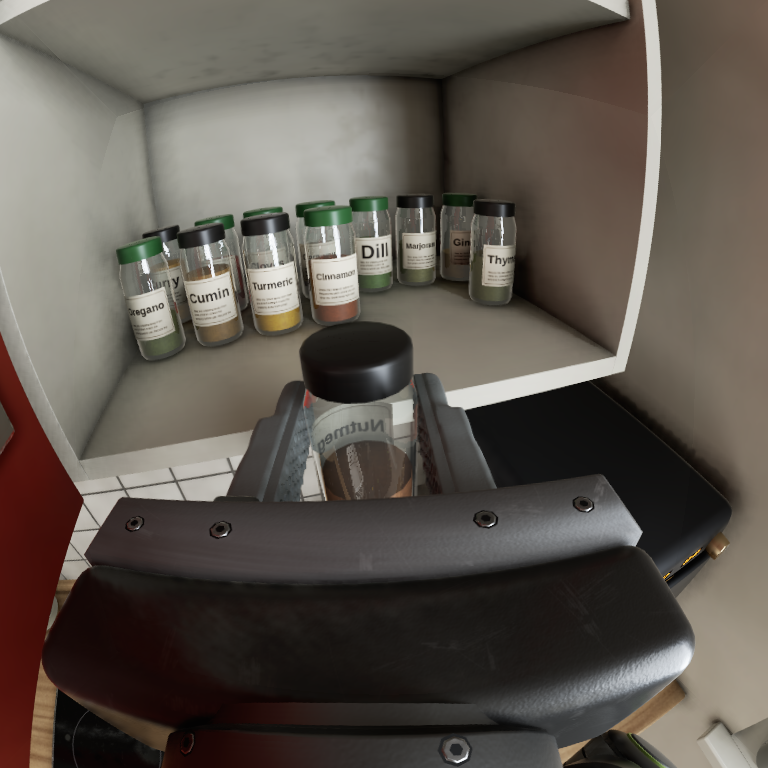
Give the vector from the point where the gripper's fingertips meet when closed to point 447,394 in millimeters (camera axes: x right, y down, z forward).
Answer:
(46, 0, 67)

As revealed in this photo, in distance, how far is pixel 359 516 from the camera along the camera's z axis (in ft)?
0.235

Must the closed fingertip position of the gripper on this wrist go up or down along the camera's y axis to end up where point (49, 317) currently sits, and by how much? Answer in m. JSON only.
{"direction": "up", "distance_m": 0.044}

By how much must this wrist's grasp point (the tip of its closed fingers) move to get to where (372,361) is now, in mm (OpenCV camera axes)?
(5, -13, -45)

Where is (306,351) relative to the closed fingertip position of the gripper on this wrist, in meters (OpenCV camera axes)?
(-0.016, -0.016, -0.037)

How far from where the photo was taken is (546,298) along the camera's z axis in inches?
13.09

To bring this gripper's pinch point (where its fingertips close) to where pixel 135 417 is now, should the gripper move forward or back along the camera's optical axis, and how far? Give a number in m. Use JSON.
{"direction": "forward", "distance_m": 0.054}

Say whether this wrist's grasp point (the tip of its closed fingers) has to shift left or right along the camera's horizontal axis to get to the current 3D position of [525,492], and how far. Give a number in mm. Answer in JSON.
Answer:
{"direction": "right", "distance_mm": 38}

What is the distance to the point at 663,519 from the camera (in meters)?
0.351

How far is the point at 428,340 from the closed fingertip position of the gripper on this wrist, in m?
0.139

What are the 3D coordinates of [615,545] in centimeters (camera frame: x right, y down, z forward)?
(4.3, 3.0, 6.1)

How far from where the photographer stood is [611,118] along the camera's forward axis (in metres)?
0.199

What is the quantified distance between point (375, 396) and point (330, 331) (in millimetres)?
33

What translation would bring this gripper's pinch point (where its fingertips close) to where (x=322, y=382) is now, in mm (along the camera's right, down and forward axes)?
(-10, -6, -43)

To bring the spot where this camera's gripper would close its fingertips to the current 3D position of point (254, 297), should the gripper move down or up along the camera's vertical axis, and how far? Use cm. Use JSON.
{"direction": "up", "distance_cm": 7.4}

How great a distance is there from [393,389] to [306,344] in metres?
0.033

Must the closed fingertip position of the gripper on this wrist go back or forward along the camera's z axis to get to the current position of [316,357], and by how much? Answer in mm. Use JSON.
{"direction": "back", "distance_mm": 41}

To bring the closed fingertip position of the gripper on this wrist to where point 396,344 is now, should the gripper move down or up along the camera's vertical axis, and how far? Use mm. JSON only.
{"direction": "up", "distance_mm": 19}

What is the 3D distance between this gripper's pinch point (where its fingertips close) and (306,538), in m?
0.099

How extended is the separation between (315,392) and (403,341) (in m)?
0.033
